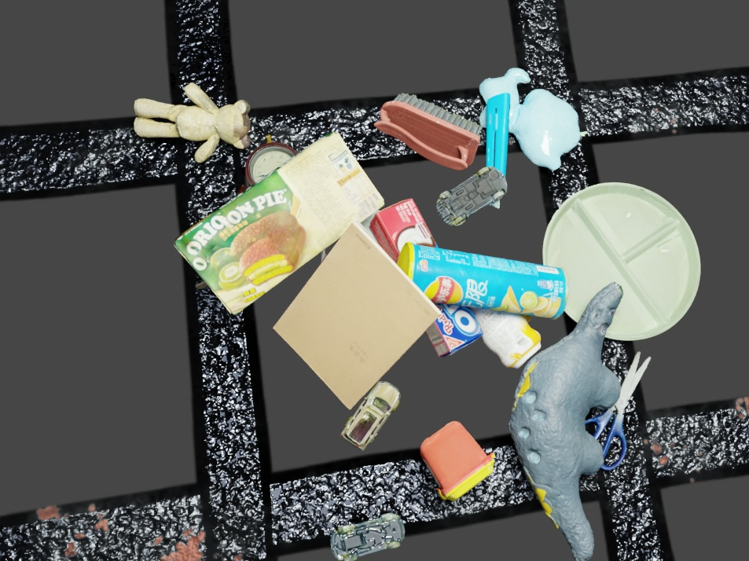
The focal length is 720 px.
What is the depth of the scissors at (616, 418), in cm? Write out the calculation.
Edges: (637, 352), (607, 471)
Actual size parallel to the image plane ≈ 16.6 cm
Apparent size = sqrt((637 - 607)^2 + (471 - 352)^2) = 123 px
Depth = focal length * actual size / apparent size = 720 * 16.6 / 123 = 97.2 cm
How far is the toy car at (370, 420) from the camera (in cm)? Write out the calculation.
Edges: (393, 384), (350, 443)
Actual size parallel to the image plane ≈ 9.3 cm
Apparent size = sqrt((393 - 350)^2 + (443 - 384)^2) = 73 px
Depth = focal length * actual size / apparent size = 720 * 9.3 / 73 = 91.7 cm
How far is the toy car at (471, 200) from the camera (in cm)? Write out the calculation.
Edges: (440, 217), (505, 177)
Actual size parallel to the image plane ≈ 10.6 cm
Apparent size = sqrt((505 - 440)^2 + (217 - 177)^2) = 76 px
Depth = focal length * actual size / apparent size = 720 * 10.6 / 76 = 100.4 cm
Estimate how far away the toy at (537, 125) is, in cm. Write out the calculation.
Edges: (488, 78), (556, 169)
Actual size parallel to the image plane ≈ 16.5 cm
Apparent size = sqrt((556 - 488)^2 + (169 - 78)^2) = 114 px
Depth = focal length * actual size / apparent size = 720 * 16.5 / 114 = 104.2 cm
